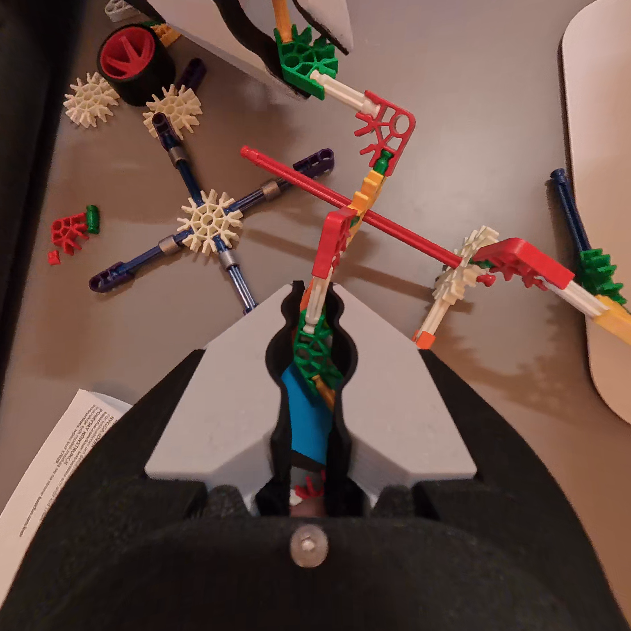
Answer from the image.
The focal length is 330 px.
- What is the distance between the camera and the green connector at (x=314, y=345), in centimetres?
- 14.3 cm
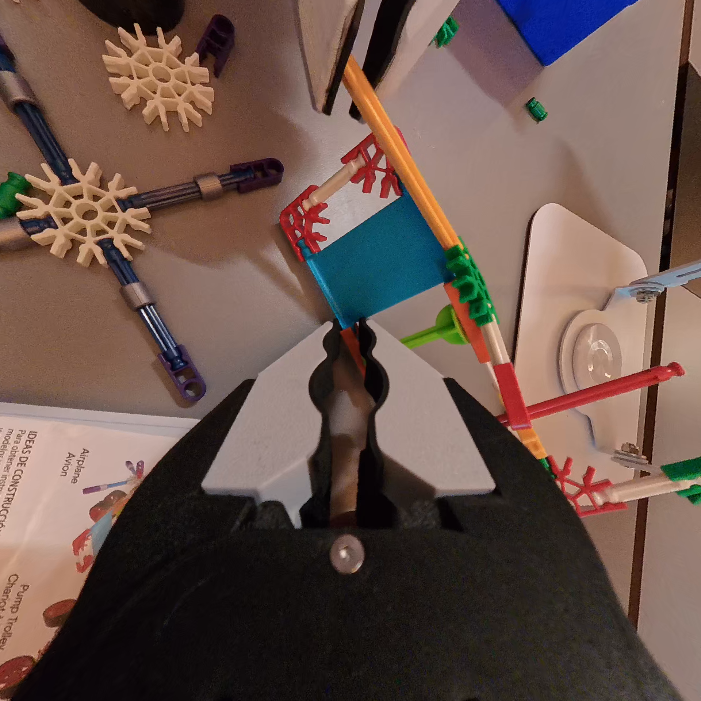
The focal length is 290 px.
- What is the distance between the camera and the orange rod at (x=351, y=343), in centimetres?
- 14.8 cm
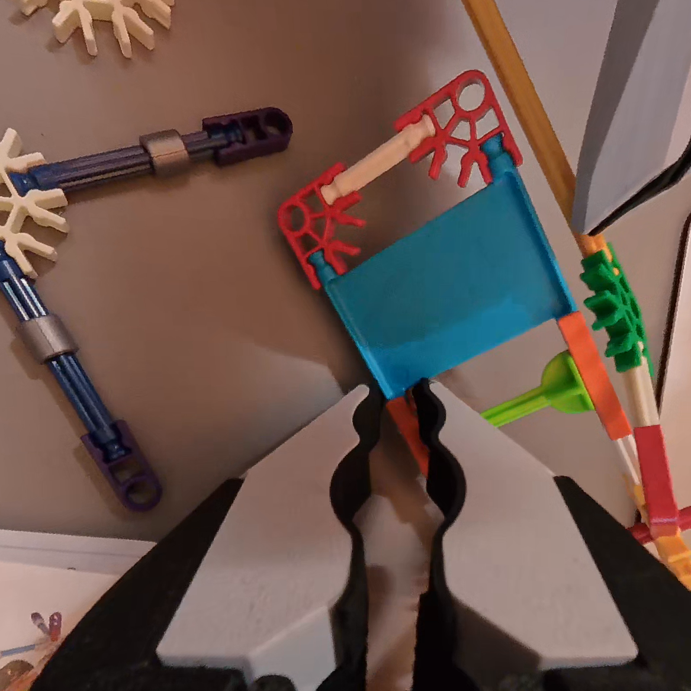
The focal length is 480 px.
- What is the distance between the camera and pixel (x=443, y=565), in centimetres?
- 6.9 cm
